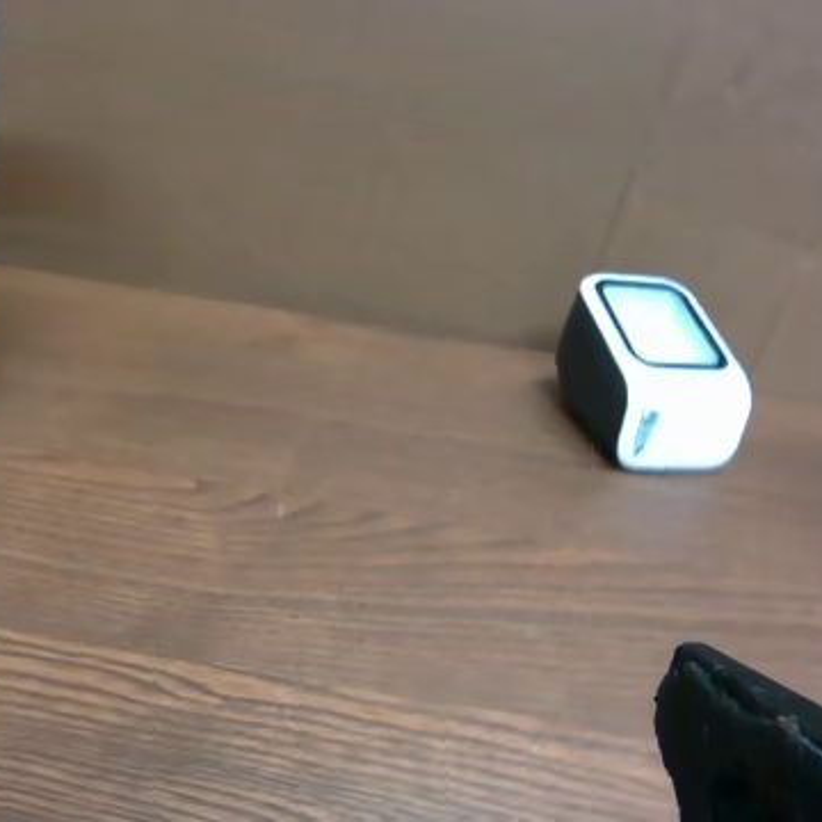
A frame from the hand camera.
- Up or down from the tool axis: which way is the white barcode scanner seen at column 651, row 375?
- down
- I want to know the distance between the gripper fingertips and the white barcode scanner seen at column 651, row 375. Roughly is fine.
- approximately 42 cm
